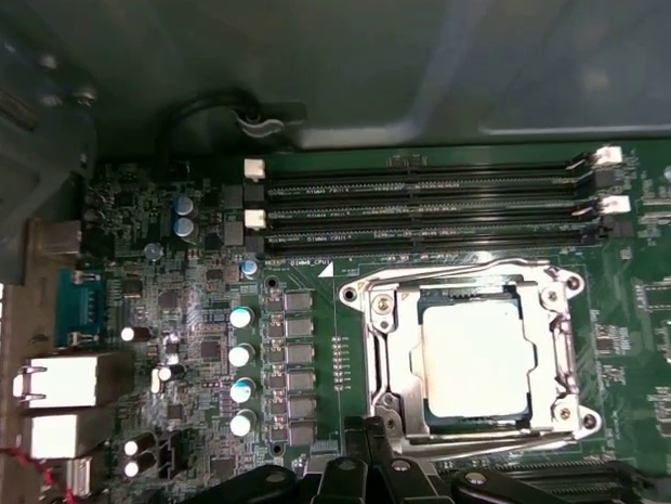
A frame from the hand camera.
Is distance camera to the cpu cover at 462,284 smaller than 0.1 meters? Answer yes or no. no
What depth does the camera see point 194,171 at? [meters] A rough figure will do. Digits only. 0.19
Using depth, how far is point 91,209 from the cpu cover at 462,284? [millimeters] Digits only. 158
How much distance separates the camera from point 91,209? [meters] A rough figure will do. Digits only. 0.18
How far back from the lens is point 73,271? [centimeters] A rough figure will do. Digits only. 17
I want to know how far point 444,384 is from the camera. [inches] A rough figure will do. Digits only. 7
